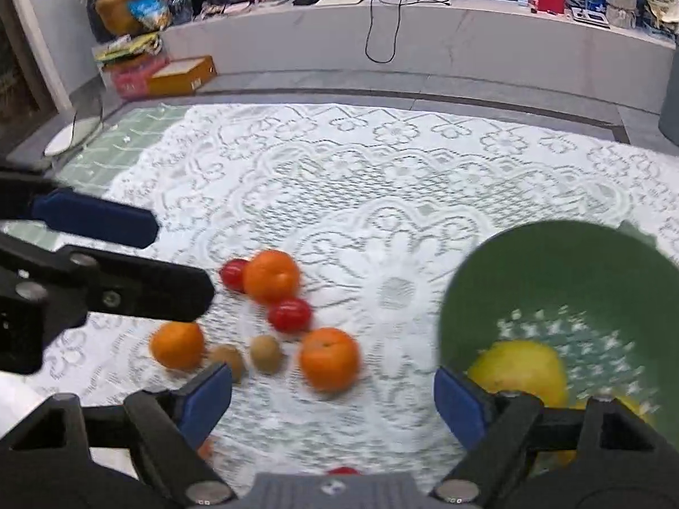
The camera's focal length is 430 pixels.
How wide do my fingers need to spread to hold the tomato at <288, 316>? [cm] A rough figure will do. 3cm
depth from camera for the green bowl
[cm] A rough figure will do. 27cm
